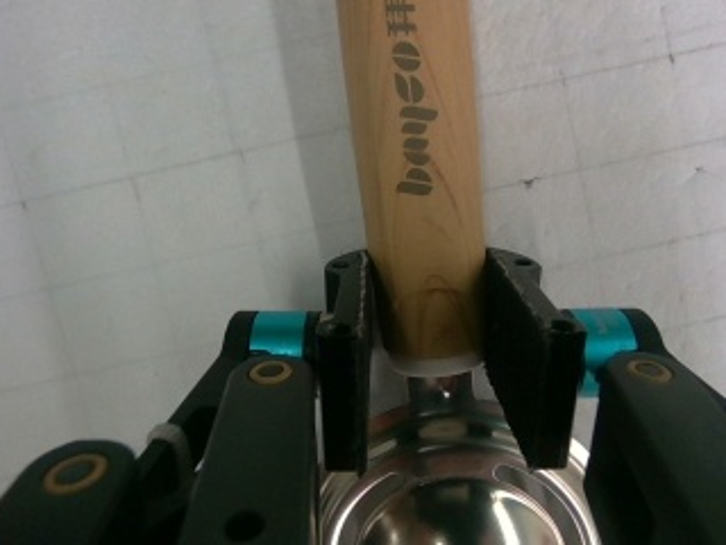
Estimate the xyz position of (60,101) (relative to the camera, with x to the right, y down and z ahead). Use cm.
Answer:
(-6.5, -3.7, 10.7)

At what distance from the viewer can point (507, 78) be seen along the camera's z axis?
105 mm

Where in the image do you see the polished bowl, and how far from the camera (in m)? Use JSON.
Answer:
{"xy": [452, 502], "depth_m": 0.089}

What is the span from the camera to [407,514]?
0.302ft

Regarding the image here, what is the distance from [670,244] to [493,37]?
0.060 m

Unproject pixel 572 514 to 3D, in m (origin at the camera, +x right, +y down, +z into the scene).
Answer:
(0.040, 0.046, 0.092)

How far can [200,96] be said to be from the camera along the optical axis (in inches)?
4.19

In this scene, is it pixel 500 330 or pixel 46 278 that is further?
pixel 46 278

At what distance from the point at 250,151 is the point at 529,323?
0.229 ft

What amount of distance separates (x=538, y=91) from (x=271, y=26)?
0.193 feet

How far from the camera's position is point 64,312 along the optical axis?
4.40 inches

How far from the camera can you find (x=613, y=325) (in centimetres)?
7.2

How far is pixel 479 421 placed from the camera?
8.8 cm

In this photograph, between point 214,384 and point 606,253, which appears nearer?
point 214,384

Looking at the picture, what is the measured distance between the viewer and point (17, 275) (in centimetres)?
11.1

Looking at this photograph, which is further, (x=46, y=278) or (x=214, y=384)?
(x=46, y=278)

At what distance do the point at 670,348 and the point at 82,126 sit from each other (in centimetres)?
14.0

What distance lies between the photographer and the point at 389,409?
96 millimetres
